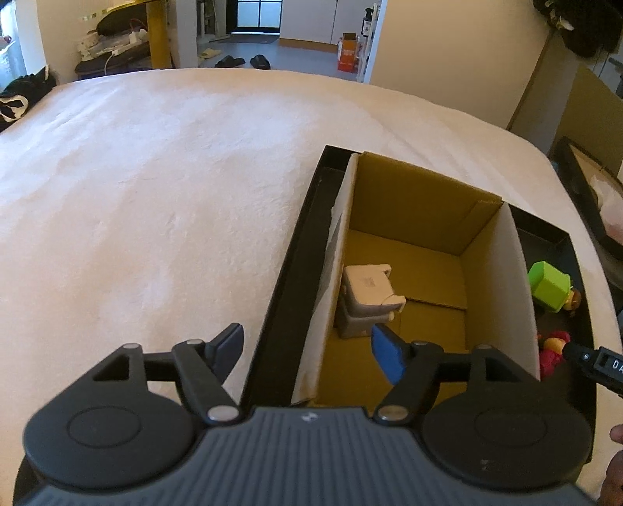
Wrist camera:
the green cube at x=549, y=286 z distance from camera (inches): 10
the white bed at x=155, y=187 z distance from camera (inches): 13
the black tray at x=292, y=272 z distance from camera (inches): 10
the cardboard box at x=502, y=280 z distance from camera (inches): 8
